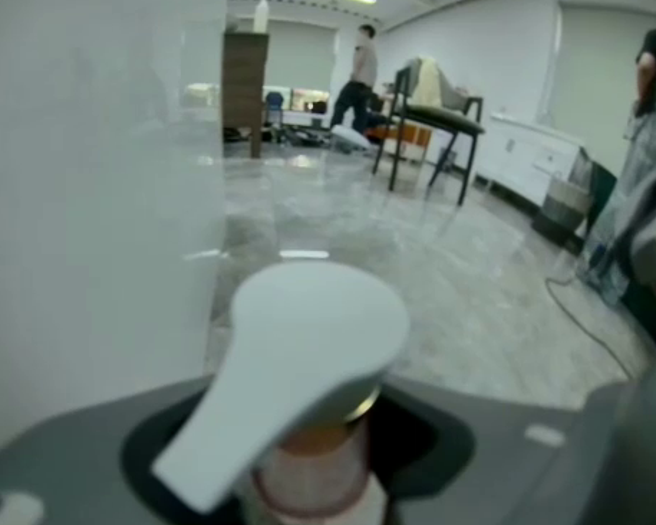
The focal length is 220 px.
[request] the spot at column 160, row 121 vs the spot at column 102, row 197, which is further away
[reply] spot at column 160, row 121
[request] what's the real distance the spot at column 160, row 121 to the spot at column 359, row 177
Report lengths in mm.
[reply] 1181
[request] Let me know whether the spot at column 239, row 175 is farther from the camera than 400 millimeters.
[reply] yes
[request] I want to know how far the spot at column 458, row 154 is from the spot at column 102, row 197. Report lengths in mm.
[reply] 3498
